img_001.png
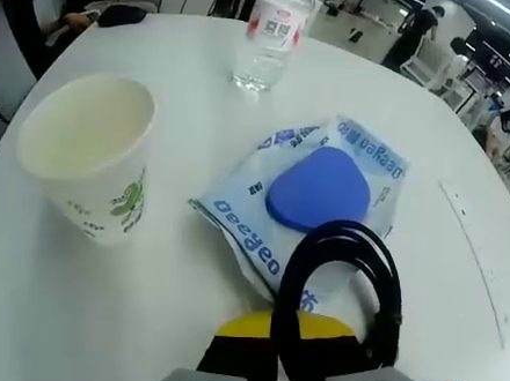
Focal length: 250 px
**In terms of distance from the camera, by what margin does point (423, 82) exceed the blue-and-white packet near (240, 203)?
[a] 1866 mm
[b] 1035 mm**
a

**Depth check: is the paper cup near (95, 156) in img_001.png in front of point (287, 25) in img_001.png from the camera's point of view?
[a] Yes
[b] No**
a

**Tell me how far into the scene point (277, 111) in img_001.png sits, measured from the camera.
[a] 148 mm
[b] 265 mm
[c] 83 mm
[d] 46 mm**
b

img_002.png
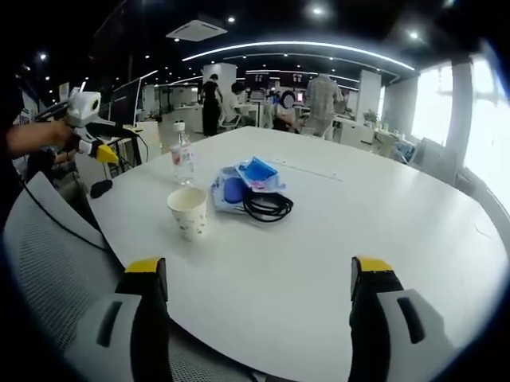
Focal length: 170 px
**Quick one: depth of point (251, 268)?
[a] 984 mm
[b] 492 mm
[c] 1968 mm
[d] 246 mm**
d

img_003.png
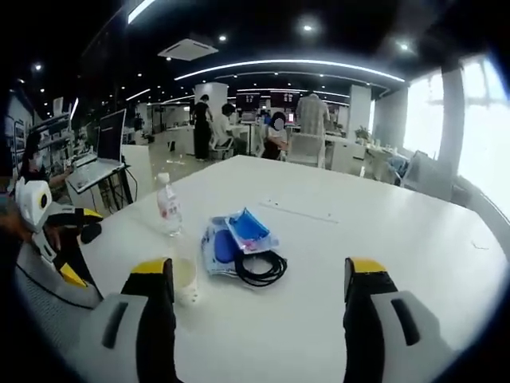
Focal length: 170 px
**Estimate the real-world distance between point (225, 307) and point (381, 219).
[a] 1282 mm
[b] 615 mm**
b

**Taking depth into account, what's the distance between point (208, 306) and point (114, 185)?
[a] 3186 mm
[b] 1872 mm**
b

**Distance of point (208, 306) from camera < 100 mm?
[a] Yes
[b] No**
b

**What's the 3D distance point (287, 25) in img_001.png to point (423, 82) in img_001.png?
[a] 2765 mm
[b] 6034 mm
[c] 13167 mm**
a

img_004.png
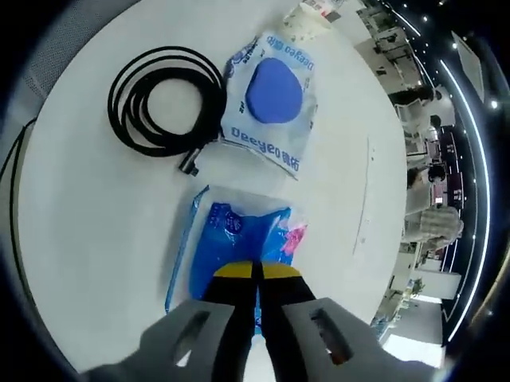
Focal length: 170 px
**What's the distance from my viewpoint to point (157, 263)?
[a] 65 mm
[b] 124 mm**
b

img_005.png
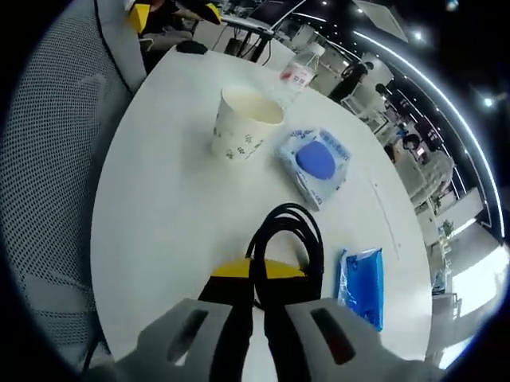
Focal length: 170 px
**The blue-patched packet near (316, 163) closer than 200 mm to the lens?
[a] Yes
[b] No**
b

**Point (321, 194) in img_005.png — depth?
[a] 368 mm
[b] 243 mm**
b

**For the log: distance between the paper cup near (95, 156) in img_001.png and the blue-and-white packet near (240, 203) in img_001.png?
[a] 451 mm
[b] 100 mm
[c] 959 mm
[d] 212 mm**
b

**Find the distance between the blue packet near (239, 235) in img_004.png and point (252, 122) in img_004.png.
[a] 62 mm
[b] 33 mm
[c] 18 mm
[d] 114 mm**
d

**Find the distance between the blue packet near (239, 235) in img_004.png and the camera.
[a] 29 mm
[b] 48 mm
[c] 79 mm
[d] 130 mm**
d

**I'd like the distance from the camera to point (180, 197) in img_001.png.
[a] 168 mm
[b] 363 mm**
a

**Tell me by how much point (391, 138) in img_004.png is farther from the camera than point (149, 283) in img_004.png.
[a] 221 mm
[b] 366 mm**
b

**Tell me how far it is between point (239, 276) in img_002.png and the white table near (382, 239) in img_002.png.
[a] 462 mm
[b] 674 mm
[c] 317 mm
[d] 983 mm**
c

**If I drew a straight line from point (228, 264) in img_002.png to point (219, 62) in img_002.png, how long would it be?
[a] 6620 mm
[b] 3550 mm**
a

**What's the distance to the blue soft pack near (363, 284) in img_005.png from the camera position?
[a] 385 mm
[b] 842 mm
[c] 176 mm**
c

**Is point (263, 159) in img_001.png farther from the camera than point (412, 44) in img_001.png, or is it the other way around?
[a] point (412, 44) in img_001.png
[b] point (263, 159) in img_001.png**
a

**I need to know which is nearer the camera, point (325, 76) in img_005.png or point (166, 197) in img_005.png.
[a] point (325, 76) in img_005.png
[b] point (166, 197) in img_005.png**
b

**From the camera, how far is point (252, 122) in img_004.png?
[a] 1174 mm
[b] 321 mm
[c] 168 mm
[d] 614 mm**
c

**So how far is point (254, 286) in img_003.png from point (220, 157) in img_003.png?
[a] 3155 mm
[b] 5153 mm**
a

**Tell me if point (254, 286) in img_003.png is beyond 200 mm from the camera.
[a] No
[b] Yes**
b

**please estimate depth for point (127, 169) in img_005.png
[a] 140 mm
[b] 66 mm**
a

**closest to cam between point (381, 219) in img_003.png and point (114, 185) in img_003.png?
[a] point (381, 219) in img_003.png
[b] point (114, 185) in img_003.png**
a

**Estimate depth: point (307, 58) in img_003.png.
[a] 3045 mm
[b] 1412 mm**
a

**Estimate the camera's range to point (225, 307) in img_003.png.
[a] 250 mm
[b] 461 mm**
a

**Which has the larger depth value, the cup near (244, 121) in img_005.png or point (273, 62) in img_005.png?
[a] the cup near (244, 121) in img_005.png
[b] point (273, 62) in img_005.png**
b

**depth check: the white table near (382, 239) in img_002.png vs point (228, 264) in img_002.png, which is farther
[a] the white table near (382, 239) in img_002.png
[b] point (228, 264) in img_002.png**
a

